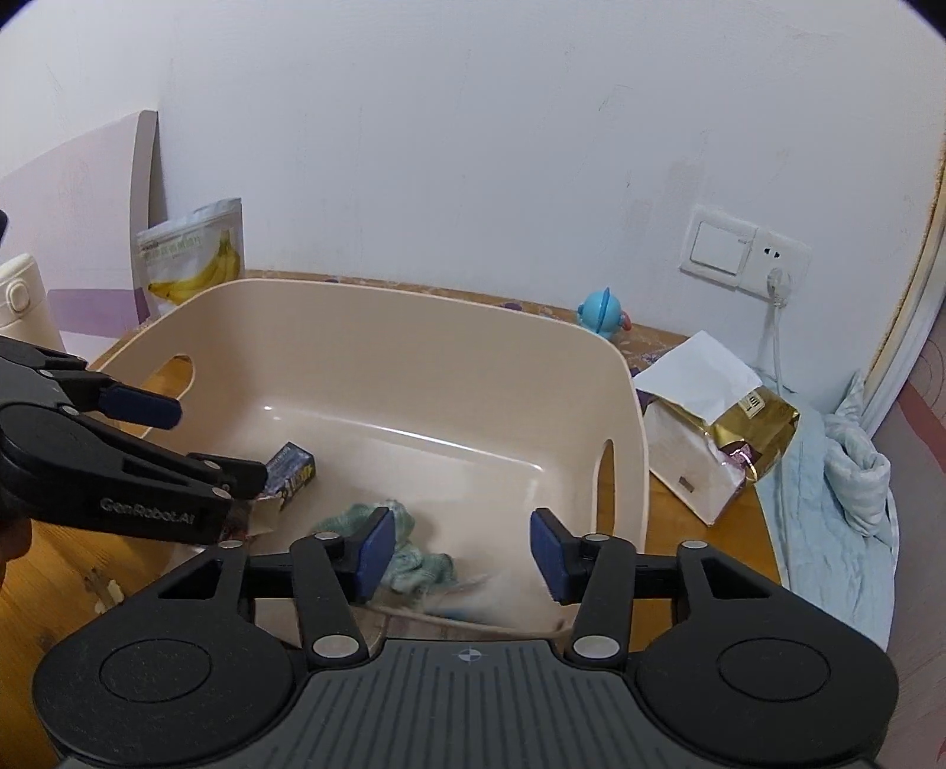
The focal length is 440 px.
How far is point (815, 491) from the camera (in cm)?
37.9
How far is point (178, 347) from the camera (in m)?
0.263
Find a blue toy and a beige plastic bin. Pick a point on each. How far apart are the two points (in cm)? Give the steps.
Blue toy: pixel (602, 316), depth ≈ 44.9 cm
Beige plastic bin: pixel (478, 414), depth ≈ 32.6 cm
Offset across the image ≈ 17.1 cm
Depth offset = 44.9 - 32.6 = 12.3 cm
Straight-line distance = sqrt(offset across the image^2 + depth offset^2) = sqrt(17.1^2 + 12.3^2) = 21.1 cm
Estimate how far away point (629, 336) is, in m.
0.523
